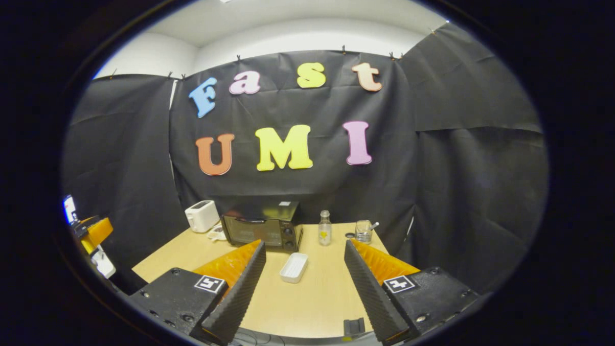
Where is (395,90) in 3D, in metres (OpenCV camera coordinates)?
(0.638, -0.682, 0.917)

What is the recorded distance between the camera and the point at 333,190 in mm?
1005

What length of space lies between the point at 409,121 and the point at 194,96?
155.0cm

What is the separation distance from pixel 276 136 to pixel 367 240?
84.5 centimetres

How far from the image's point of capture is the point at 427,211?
0.814 meters

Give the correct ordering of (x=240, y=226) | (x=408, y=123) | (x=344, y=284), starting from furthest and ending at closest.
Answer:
(x=408, y=123), (x=240, y=226), (x=344, y=284)

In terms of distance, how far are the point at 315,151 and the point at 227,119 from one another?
63.3 centimetres

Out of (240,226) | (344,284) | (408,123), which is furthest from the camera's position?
(408,123)

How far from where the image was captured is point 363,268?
0.090 metres

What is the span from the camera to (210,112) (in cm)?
91.4

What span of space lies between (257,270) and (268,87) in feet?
3.782

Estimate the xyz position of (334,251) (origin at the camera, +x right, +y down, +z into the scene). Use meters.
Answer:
(0.123, 0.394, 0.640)

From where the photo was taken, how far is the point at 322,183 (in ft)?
3.288

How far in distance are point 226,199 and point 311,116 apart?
0.803 meters

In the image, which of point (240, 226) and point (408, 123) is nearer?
point (240, 226)

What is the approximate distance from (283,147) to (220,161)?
1.400 ft

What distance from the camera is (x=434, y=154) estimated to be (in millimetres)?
753

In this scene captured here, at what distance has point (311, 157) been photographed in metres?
1.000

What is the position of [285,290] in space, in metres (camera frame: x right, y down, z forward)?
(-0.069, 0.439, 0.404)

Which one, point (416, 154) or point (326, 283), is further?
point (416, 154)

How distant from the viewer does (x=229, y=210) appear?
705 mm

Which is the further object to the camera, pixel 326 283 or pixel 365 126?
pixel 365 126

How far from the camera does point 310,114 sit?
975 millimetres
